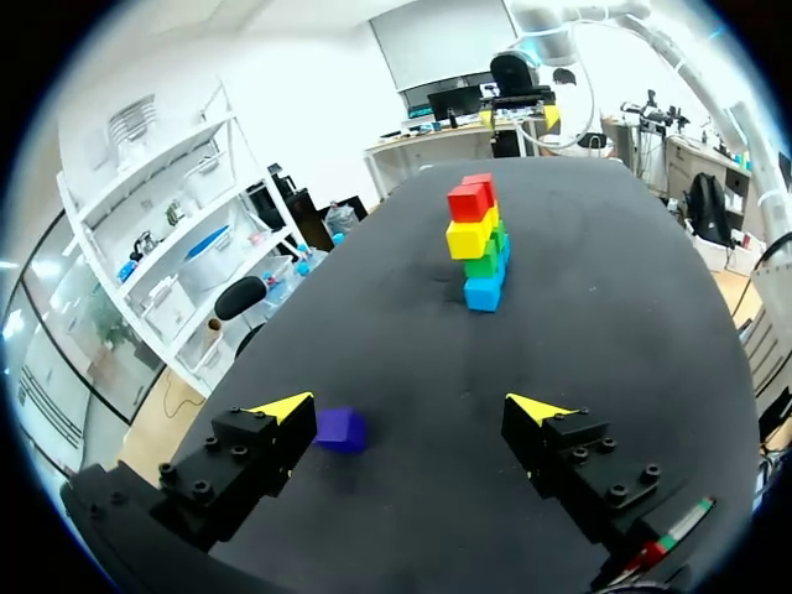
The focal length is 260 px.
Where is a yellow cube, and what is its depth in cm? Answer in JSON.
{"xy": [465, 238], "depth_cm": 23.3}
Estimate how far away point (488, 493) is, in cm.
14.0
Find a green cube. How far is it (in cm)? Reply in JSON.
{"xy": [483, 266], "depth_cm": 25.5}
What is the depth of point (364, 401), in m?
0.232
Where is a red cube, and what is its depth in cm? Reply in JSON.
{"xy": [485, 178], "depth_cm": 24.3}
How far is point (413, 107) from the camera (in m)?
2.834
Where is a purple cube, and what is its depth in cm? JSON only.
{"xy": [339, 426], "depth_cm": 18.6}
